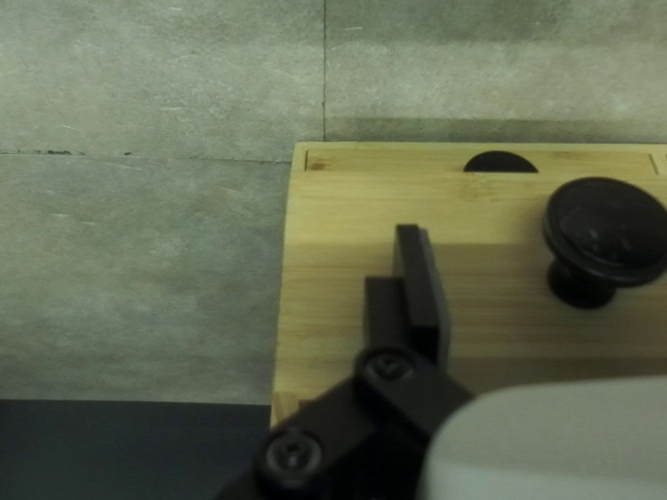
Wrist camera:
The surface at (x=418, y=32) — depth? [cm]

25.5

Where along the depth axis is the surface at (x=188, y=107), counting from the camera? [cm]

29.0

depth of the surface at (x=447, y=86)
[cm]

27.7

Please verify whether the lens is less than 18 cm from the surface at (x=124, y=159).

no

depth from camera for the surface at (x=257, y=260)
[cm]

38.7

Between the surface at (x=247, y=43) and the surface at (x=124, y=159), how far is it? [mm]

97

